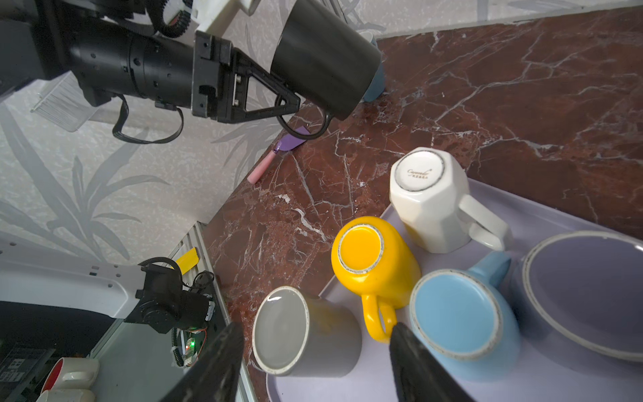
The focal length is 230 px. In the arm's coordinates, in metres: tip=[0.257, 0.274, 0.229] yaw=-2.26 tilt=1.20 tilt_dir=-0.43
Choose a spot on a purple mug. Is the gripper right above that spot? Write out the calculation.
Purple mug: pixel (577, 282)
Spot straight below the gripper: (425, 365)
Error right in the picture ≈ 0.123 m
Error up in the picture ≈ 0.033 m
Picture right, in the arm's axes = (cos(yaw), sin(yaw)) = (cos(-2.26), sin(-2.26)) = (-0.636, -0.772)
Picture up, in the arm's axes = (-sin(yaw), cos(yaw)) = (0.772, -0.636)
Move = error right · picture right + error up · picture up = 0.123 · (-0.636, -0.772) + 0.033 · (0.772, -0.636) = (-0.053, -0.116) m
New position = tip + move = (0.257, 0.274) + (-0.053, -0.116) = (0.204, 0.158) m
Length of the move = √((-0.053)² + (-0.116)²) = 0.128 m
Lined up (within 0.02 m)? 0.128 ≥ 0.02, so no
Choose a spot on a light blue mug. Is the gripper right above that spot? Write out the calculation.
Light blue mug: pixel (463, 320)
Spot straight below the gripper: (425, 365)
Error right in the picture ≈ 0.052 m
Error up in the picture ≈ 0.017 m
Picture right, in the arm's axes = (cos(yaw), sin(yaw)) = (cos(-2.26), sin(-2.26)) = (-0.636, -0.772)
Picture up, in the arm's axes = (-sin(yaw), cos(yaw)) = (0.772, -0.636)
Move = error right · picture right + error up · picture up = 0.052 · (-0.636, -0.772) + 0.017 · (0.772, -0.636) = (-0.020, -0.051) m
New position = tip + move = (0.257, 0.274) + (-0.020, -0.051) = (0.237, 0.223) m
Length of the move = √((-0.020)² + (-0.051)²) = 0.055 m
Lined up (within 0.02 m)? 0.055 ≥ 0.02, so no
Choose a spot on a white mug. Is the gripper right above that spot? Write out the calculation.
White mug: pixel (445, 218)
Spot straight below the gripper: (425, 365)
Error right in the picture ≈ 0.066 m
Error up in the picture ≈ 0.105 m
Picture right, in the arm's axes = (cos(yaw), sin(yaw)) = (cos(-2.26), sin(-2.26)) = (-0.636, -0.772)
Picture up, in the arm's axes = (-sin(yaw), cos(yaw)) = (0.772, -0.636)
Move = error right · picture right + error up · picture up = 0.066 · (-0.636, -0.772) + 0.105 · (0.772, -0.636) = (0.039, -0.118) m
New position = tip + move = (0.257, 0.274) + (0.039, -0.118) = (0.296, 0.156) m
Length of the move = √(0.039² + (-0.118)²) = 0.124 m
Lined up (within 0.02 m)? 0.124 ≥ 0.02, so no
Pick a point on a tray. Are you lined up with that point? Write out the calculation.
Tray: pixel (539, 380)
Spot straight below the gripper: (425, 365)
Error right in the picture ≈ 0.089 m
Error up in the picture ≈ -0.014 m
Picture right, in the arm's axes = (cos(yaw), sin(yaw)) = (cos(-2.26), sin(-2.26)) = (-0.636, -0.772)
Picture up, in the arm's axes = (-sin(yaw), cos(yaw)) = (0.772, -0.636)
Move = error right · picture right + error up · picture up = 0.089 · (-0.636, -0.772) + (-0.014) · (0.772, -0.636) = (-0.067, -0.060) m
New position = tip + move = (0.257, 0.274) + (-0.067, -0.060) = (0.190, 0.214) m
Length of the move = √((-0.067)² + (-0.060)²) = 0.090 m
Lined up (within 0.02 m)? 0.090 ≥ 0.02, so no
